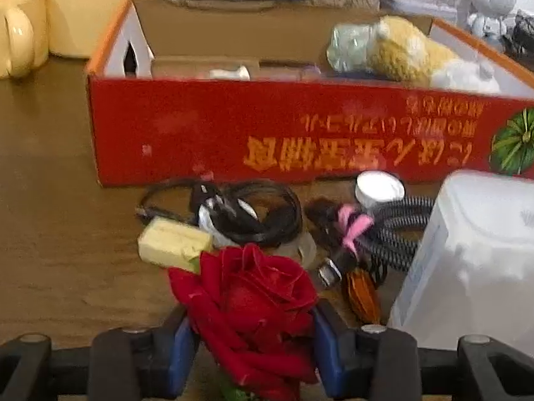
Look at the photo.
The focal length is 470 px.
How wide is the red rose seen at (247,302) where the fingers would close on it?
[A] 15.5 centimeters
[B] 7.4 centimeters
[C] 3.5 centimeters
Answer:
C
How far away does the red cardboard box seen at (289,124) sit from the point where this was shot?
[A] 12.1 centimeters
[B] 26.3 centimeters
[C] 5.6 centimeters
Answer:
B
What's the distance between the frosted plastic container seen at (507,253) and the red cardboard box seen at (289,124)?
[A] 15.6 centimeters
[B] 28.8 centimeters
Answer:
A
